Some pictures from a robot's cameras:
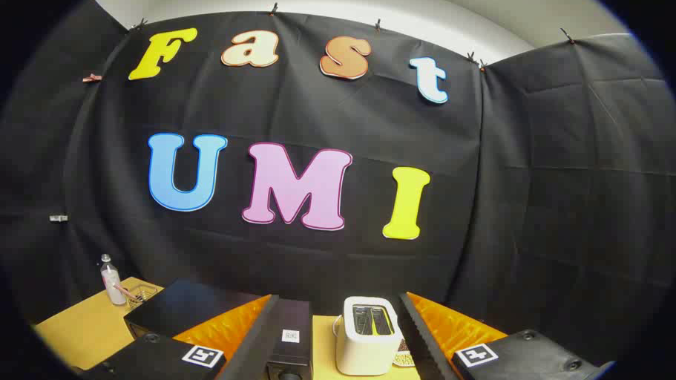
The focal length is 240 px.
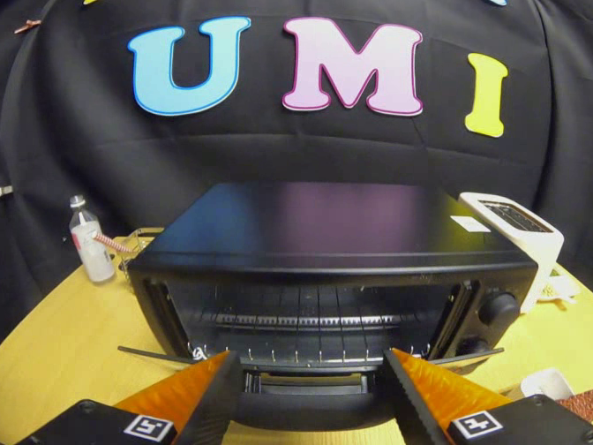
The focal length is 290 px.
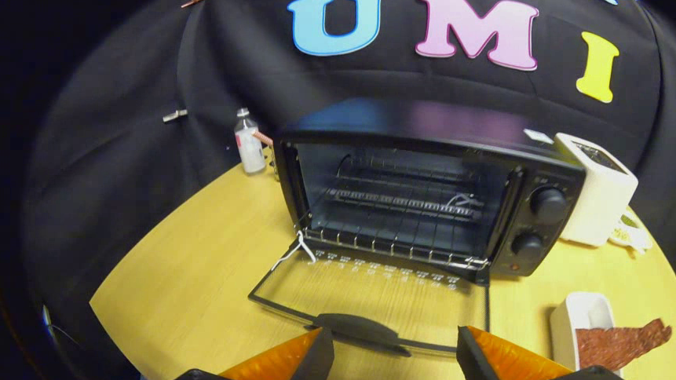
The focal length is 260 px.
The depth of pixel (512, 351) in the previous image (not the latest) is 26.5 centimetres.
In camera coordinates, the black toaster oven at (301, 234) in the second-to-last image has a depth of 22.5 centimetres.
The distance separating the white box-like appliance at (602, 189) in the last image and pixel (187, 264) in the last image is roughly 68.6 centimetres.
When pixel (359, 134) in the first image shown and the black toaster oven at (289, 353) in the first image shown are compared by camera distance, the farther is pixel (359, 134) in the first image shown.
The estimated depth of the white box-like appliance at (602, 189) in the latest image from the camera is 22.9 centimetres.
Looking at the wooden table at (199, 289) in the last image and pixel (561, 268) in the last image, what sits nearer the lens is pixel (561, 268) in the last image.
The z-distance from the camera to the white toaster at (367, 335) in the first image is 38.0 centimetres.
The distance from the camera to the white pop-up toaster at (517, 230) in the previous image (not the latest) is 31.0 centimetres.
